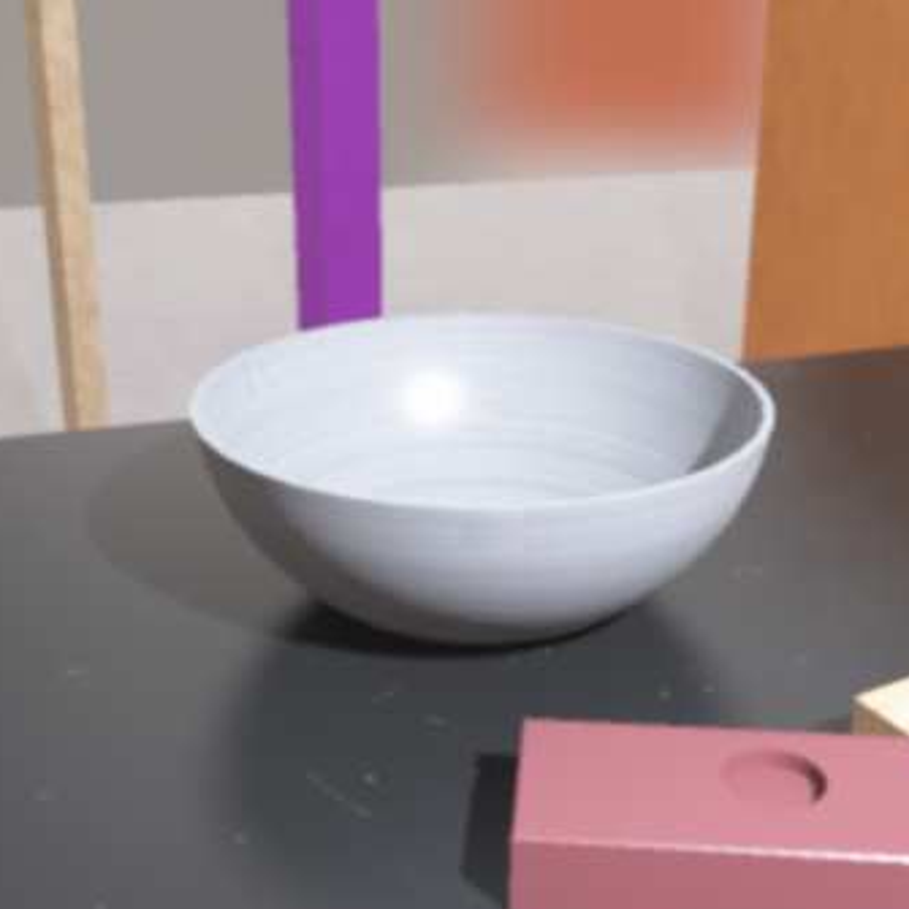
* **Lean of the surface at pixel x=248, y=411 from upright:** 20 deg
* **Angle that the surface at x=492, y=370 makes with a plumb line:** 22 deg
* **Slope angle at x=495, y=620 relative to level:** 49 deg
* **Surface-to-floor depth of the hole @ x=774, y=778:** 0.005 m
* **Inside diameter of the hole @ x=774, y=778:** 0.027 m
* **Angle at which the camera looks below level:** 22 deg
